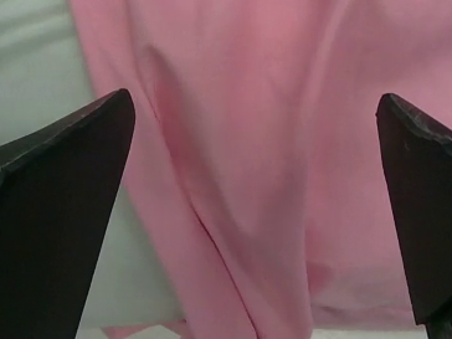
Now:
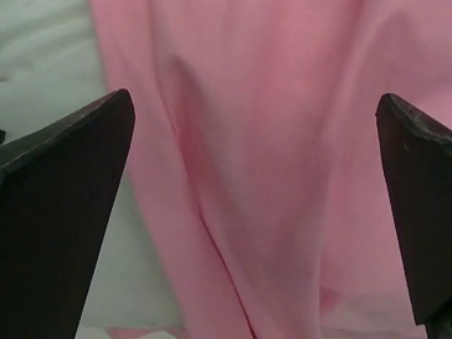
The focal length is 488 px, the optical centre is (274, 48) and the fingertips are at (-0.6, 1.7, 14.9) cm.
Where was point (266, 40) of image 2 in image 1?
[239, 29]
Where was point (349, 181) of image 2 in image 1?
[328, 161]
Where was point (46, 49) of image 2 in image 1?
[28, 44]
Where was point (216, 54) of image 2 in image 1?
[192, 45]
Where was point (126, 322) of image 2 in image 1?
[122, 319]
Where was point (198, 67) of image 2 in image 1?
[175, 59]
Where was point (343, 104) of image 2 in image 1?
[317, 84]
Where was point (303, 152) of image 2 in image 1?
[281, 134]
